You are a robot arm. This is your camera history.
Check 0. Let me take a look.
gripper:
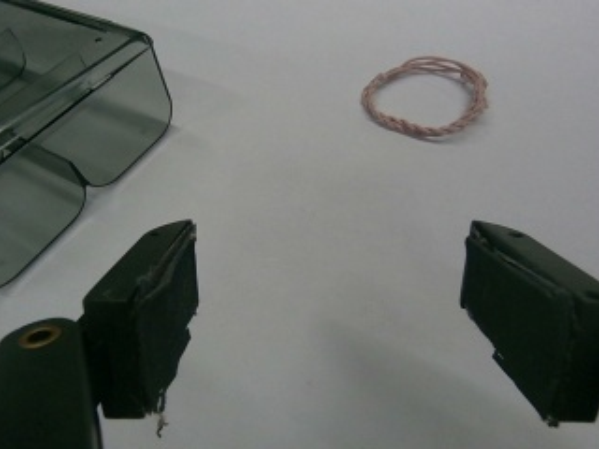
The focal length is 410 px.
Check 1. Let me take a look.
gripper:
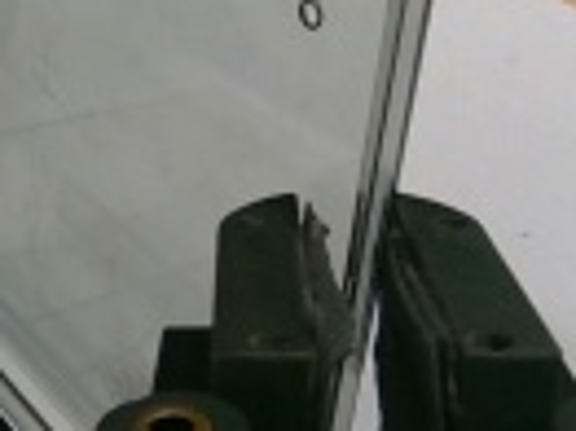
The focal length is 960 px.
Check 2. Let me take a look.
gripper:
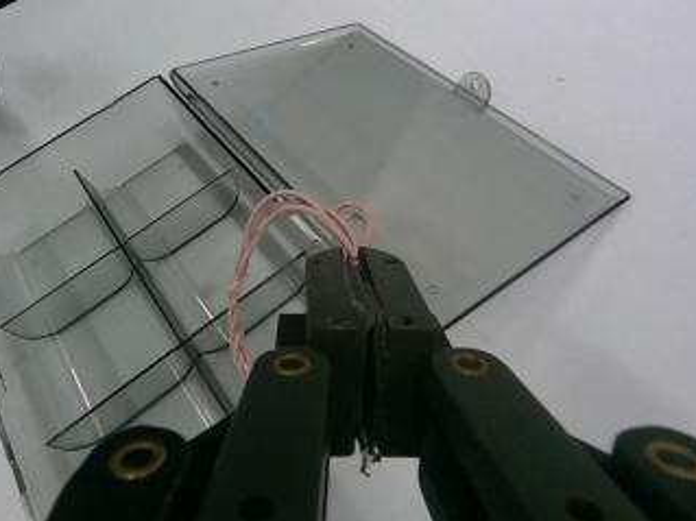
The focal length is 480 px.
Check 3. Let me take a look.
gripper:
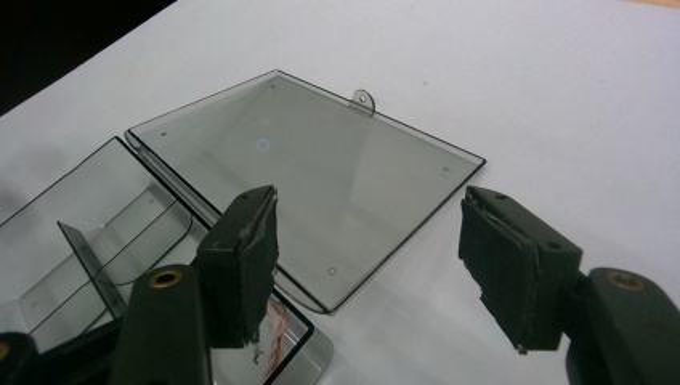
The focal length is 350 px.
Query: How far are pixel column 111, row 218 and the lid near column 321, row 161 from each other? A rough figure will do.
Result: about 0.15 m
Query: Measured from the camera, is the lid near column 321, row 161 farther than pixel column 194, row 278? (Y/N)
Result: Y
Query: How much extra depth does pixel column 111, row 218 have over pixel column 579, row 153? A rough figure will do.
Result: about 0.05 m
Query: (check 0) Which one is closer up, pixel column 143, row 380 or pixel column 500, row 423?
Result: pixel column 143, row 380
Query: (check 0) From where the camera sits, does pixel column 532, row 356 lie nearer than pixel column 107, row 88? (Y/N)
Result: Y
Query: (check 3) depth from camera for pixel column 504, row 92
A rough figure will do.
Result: about 0.22 m
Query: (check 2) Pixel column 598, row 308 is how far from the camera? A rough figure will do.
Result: about 0.19 m
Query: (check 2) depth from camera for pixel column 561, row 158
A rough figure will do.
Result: about 0.23 m
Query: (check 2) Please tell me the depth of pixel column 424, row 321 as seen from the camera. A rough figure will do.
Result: about 0.08 m
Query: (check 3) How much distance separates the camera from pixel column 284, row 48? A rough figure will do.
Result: about 0.31 m
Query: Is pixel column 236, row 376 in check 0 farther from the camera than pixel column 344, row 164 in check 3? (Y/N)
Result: N
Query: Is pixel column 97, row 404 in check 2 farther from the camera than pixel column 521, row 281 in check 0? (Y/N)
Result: Y
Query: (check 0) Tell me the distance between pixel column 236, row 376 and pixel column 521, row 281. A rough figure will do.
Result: about 0.10 m
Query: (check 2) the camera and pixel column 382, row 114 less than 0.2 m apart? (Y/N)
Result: N
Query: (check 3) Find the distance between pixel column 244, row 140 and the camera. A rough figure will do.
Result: about 0.25 m
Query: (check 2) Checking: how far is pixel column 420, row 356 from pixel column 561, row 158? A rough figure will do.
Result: about 0.19 m
